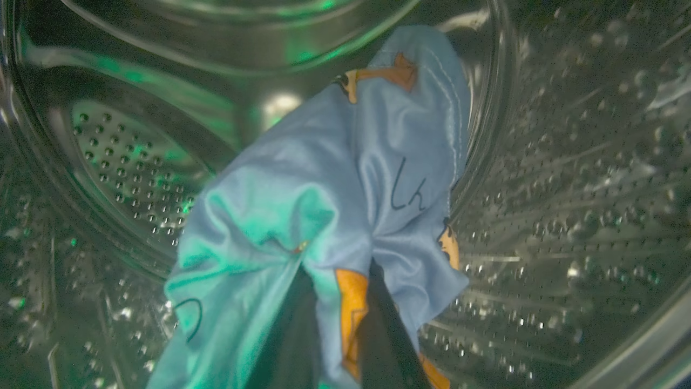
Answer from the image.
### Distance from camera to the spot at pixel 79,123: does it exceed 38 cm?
No

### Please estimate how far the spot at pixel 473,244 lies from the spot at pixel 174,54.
~39.1 cm

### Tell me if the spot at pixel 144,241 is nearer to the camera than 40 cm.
Yes

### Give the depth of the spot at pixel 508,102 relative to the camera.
Approximately 29.5 cm.

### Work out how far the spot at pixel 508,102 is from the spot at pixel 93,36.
It's about 41.0 cm.

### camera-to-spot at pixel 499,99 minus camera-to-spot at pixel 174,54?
The gap is 6.3 cm.

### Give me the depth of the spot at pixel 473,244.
Maybe 34.6 cm.

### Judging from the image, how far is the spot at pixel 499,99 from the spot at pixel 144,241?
roughly 42.9 cm

